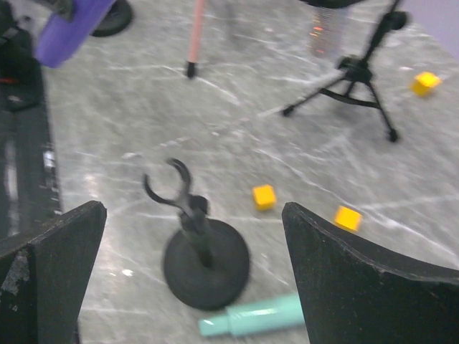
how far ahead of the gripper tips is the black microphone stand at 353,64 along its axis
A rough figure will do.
Close to 32 centimeters.
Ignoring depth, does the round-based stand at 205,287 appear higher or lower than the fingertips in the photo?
In the photo, the round-based stand at 205,287 appears lower than the fingertips.
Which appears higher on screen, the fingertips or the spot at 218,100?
In the camera image, the spot at 218,100 appears higher than the fingertips.
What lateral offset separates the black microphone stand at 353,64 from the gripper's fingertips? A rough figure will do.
My estimate is 22 centimeters right.
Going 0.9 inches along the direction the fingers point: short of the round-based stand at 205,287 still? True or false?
true
